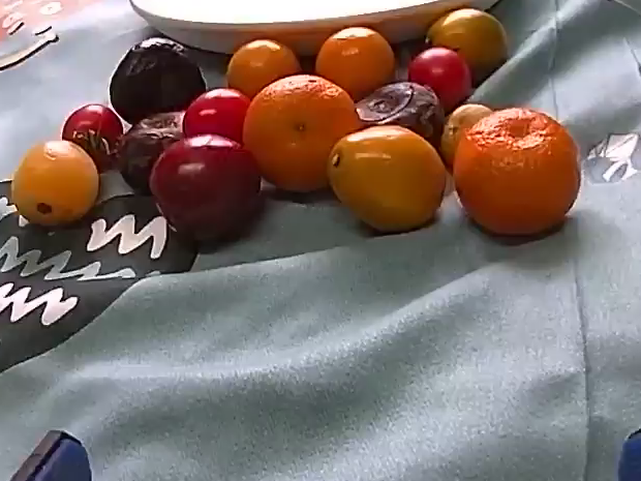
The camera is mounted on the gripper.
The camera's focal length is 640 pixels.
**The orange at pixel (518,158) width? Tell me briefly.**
The physical width of the orange at pixel (518,158) comes out to 4.5 centimeters.

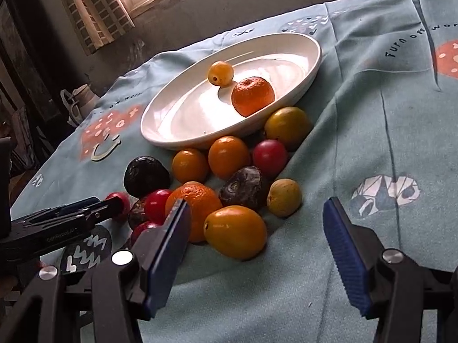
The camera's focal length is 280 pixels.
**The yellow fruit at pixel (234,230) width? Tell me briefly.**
The physical width of the yellow fruit at pixel (234,230) comes out to 4.3 centimeters.

